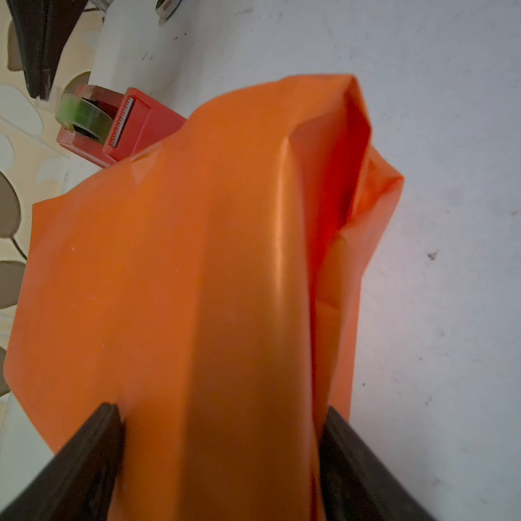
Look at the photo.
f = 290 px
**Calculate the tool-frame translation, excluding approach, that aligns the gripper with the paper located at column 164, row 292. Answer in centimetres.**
Shift 1.8 centimetres left and 3.4 centimetres up.

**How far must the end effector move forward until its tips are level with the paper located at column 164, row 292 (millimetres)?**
The paper located at column 164, row 292: 23 millimetres.

